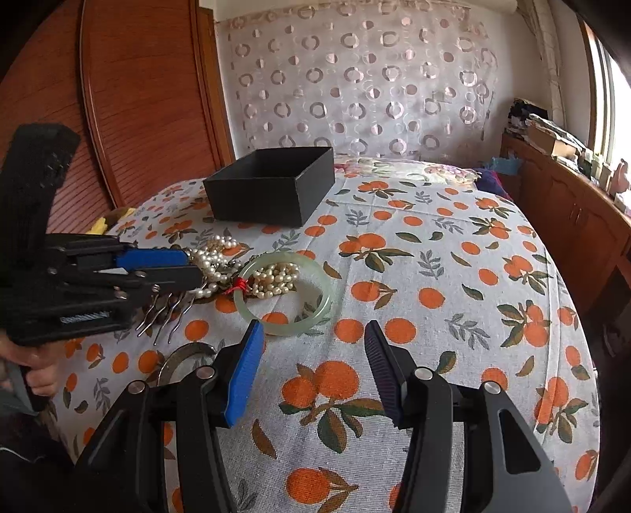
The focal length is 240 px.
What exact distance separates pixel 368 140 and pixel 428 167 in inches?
36.10

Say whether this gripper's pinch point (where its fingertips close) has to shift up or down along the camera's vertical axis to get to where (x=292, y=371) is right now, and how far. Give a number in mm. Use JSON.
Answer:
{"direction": "down", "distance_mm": 28}

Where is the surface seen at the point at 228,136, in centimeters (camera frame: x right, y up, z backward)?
(-82.9, 126.7, -203.6)

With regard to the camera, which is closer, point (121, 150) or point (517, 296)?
point (517, 296)

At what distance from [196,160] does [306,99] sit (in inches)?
46.64

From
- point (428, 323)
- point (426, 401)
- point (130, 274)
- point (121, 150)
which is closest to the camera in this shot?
point (426, 401)

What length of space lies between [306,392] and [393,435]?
0.183 ft

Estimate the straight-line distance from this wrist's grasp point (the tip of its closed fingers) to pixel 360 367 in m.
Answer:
0.04

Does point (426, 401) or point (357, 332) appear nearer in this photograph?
point (426, 401)

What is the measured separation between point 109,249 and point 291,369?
158mm

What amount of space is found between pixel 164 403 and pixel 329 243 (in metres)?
0.20

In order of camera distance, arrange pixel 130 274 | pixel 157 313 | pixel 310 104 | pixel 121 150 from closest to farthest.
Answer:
pixel 130 274 < pixel 157 313 < pixel 121 150 < pixel 310 104

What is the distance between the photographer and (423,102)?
57.76 inches

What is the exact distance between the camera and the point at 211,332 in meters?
0.17

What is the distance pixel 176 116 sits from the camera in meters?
0.89

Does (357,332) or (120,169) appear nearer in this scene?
(357,332)

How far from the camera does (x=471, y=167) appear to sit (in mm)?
1638

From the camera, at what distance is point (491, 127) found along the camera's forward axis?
4.448 feet

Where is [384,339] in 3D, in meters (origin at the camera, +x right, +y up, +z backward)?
(0.030, -0.031, -0.098)

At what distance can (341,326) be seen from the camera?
0.16 metres

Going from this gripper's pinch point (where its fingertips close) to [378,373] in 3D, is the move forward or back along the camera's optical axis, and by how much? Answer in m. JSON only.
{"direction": "back", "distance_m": 0.040}

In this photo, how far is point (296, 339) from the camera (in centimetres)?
15.7

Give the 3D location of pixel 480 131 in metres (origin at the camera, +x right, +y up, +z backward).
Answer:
(1.366, 1.104, -1.413)

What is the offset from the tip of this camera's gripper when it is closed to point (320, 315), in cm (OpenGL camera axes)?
(0.3, 0.4, -3.1)

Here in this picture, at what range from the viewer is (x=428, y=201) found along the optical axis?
11.17 inches

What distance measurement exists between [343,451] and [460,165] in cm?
222.0

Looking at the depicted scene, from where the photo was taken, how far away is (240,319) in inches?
6.82
